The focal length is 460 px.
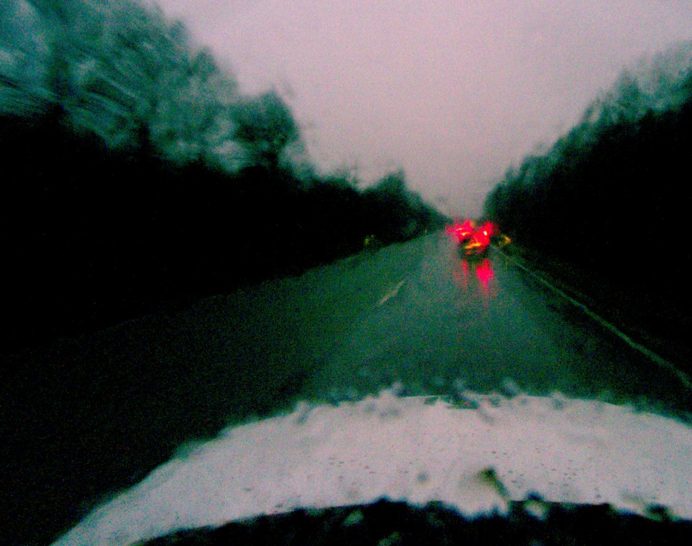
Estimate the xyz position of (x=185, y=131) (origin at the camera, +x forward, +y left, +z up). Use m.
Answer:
(26.18, 8.10, 7.42)

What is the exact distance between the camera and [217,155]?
2699 centimetres

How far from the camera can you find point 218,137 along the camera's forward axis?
2189 centimetres

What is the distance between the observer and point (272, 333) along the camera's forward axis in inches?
288

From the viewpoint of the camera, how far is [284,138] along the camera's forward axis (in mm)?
34837

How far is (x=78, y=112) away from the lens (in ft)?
64.0

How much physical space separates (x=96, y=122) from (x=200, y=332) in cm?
1449

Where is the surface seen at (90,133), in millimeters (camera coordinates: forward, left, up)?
(15724, 7429, 4247)

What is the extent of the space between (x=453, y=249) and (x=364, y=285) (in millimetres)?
11580

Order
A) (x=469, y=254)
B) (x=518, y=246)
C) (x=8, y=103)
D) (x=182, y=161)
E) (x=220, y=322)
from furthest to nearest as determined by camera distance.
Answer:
(x=518, y=246), (x=469, y=254), (x=182, y=161), (x=8, y=103), (x=220, y=322)

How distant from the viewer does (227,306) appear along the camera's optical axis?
32.5ft

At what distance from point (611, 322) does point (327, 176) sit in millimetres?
36563

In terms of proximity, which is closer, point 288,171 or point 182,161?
point 182,161

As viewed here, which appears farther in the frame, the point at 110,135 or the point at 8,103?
the point at 8,103

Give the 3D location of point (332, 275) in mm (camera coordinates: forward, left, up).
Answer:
(15155, 317, -54)

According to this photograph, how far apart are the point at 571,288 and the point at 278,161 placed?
28342 mm

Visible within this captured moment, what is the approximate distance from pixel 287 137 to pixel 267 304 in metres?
27.3

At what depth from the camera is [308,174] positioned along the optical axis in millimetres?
33518

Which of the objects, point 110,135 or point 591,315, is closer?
point 591,315

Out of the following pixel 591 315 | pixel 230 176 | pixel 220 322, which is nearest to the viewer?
pixel 591 315

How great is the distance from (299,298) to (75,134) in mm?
9599

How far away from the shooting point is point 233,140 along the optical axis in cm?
2587

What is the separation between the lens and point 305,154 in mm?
39889
